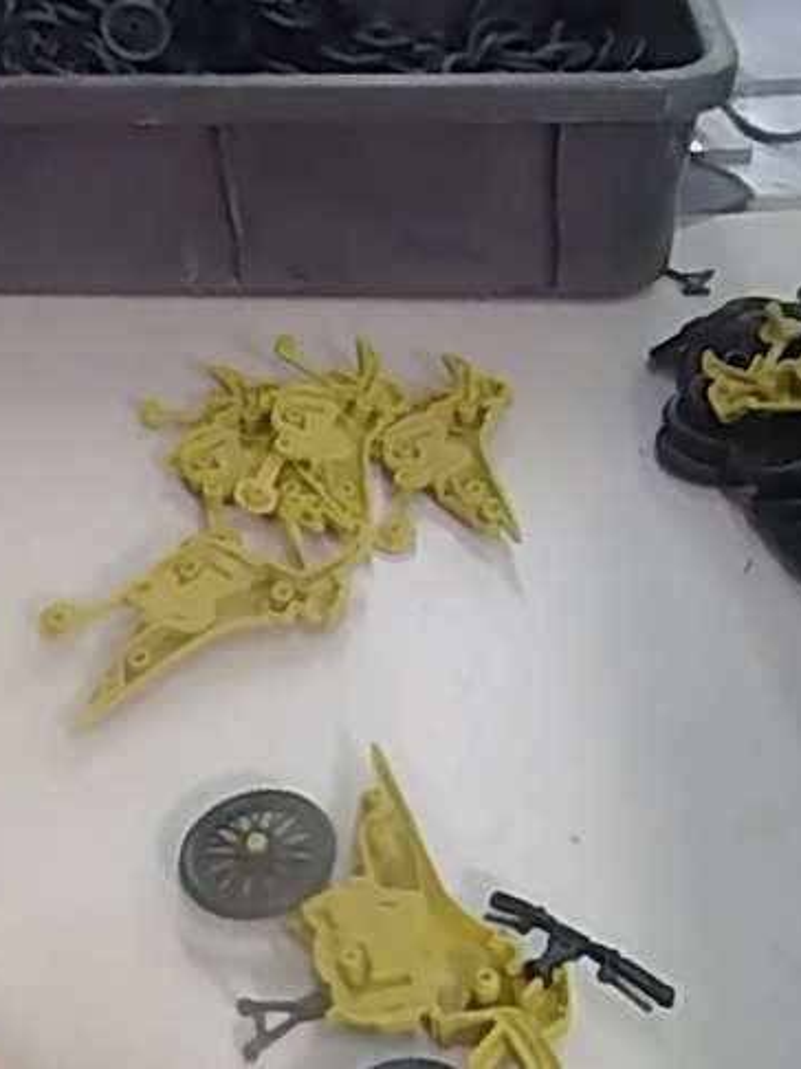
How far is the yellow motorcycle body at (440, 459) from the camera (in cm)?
45.9
